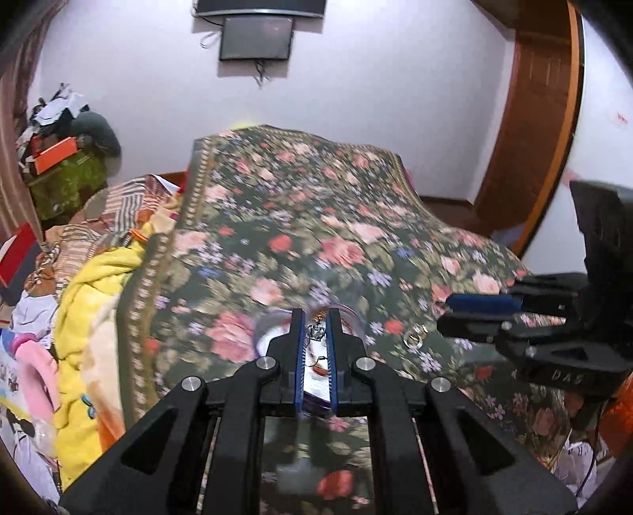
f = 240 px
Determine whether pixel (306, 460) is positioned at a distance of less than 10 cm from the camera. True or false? false
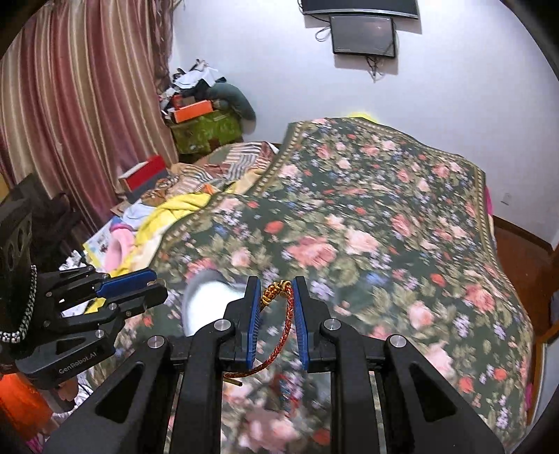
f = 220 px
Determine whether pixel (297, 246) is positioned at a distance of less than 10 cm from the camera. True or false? false
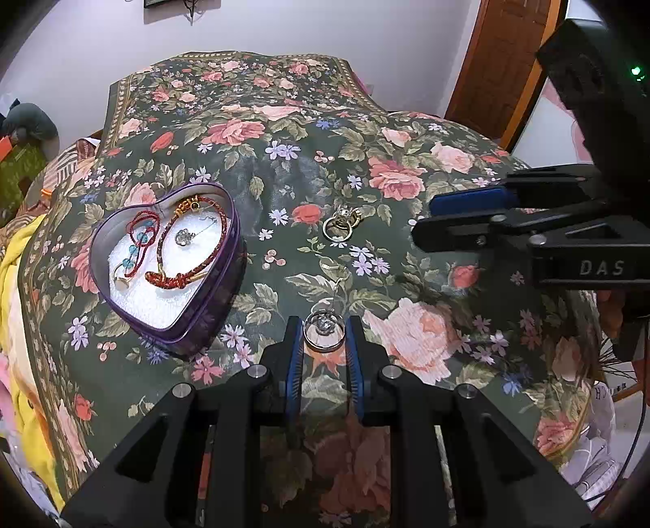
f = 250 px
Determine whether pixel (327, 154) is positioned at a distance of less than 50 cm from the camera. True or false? true
